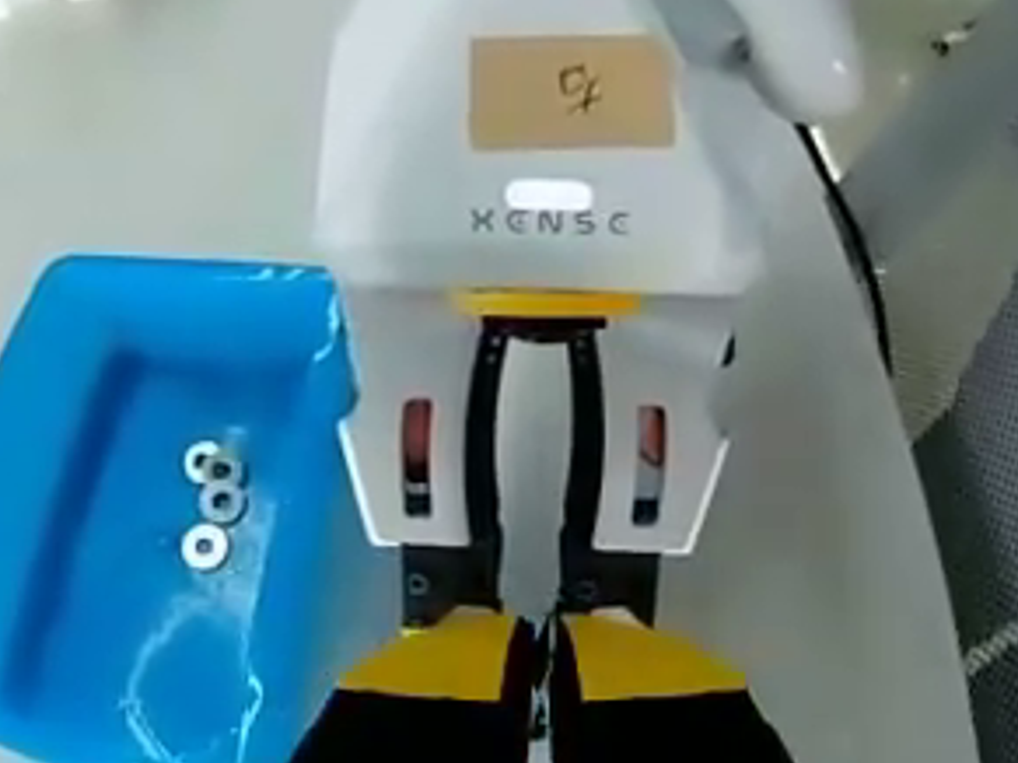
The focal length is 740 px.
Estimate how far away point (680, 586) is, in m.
0.221
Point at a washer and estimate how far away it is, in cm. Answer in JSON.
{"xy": [208, 544], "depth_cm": 21.5}
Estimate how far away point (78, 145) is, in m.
0.359
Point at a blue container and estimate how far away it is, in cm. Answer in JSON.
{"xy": [57, 631], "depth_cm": 18.5}
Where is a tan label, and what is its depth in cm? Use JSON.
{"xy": [540, 89], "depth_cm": 9.1}
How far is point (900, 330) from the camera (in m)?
0.320
